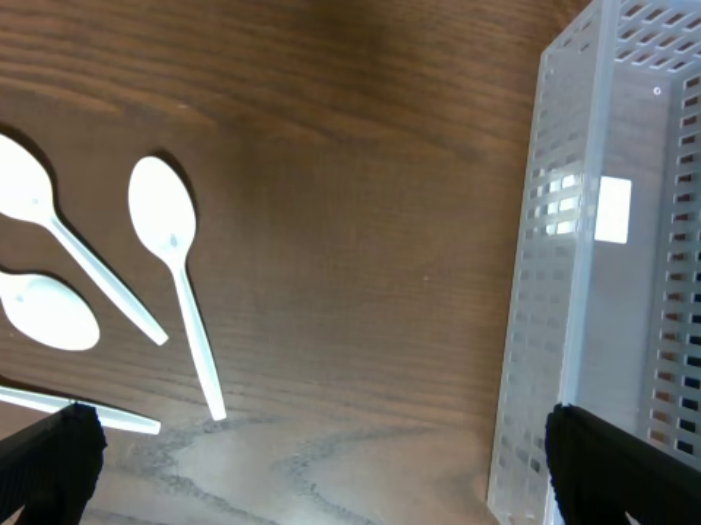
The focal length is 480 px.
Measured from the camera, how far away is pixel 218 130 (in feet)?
0.98

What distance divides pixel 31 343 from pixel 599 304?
0.38m

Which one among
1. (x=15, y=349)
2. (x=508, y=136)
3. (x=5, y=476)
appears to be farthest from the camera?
(x=508, y=136)

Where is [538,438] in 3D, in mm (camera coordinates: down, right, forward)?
(98, 103, 269)

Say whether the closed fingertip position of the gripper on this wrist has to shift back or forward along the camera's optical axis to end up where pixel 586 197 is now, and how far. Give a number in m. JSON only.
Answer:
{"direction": "forward", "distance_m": 0.154}

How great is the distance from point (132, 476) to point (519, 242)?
29.4 centimetres

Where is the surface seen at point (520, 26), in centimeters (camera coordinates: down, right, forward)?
(-16.5, 11.8, 33.8)

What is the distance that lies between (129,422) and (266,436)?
86 millimetres

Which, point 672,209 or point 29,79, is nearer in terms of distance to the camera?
point 29,79

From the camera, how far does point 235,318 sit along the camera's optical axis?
299 mm

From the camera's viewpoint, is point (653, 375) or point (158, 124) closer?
point (158, 124)

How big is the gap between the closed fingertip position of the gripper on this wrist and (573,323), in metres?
0.19

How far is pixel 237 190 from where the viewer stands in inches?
11.86

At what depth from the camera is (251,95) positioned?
0.999 ft

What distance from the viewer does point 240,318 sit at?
299 mm

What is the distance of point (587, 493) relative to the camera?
84mm

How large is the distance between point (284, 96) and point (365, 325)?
0.16 meters

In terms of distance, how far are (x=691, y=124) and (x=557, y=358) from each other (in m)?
0.21

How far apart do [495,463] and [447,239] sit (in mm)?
152

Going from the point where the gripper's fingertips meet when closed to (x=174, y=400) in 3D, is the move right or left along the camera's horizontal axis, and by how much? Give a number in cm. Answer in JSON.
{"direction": "left", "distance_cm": 10.4}

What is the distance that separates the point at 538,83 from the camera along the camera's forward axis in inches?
13.27

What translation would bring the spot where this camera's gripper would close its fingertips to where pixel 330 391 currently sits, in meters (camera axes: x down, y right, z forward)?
(0.050, -0.006, 0.214)

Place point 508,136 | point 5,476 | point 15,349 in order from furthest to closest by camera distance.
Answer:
point 508,136 > point 15,349 > point 5,476

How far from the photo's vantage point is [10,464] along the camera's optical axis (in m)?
0.07

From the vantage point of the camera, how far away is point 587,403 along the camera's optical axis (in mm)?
338

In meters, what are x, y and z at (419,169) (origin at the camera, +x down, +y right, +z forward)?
(-0.062, 0.046, 0.323)

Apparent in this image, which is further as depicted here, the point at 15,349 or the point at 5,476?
the point at 15,349
